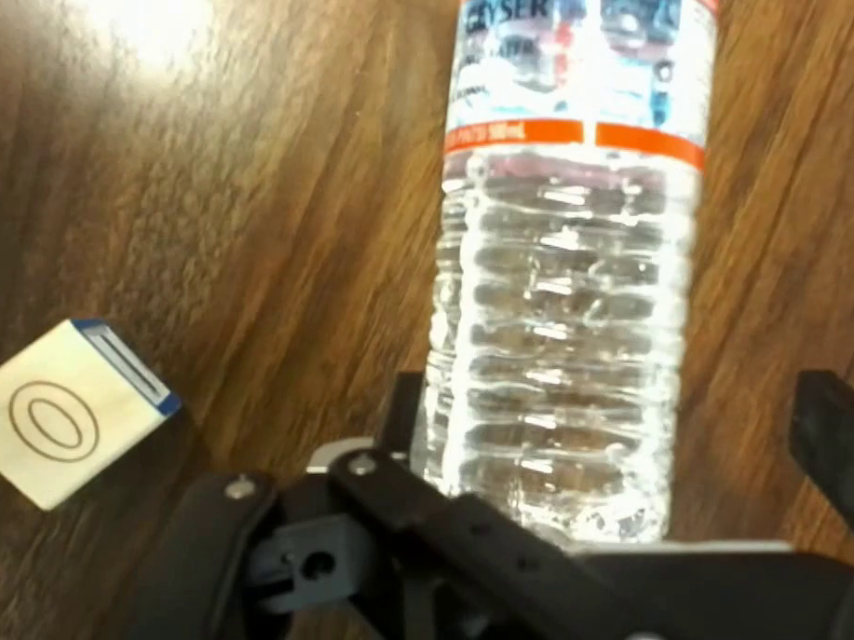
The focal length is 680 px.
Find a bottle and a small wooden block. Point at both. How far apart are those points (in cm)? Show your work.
Bottle: at (581, 70), depth ≈ 13.6 cm
Small wooden block: at (73, 401), depth ≈ 14.4 cm
Offset in the image plane ≈ 12.5 cm
Depth offset = 14.4 - 13.6 = 0.8 cm
Straight-line distance = √(offset in the image plane² + depth offset²) = √(12.5² + 0.8²) = 12.5 cm
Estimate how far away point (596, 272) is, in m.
0.14
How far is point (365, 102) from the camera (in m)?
0.19
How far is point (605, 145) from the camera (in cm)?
13.7
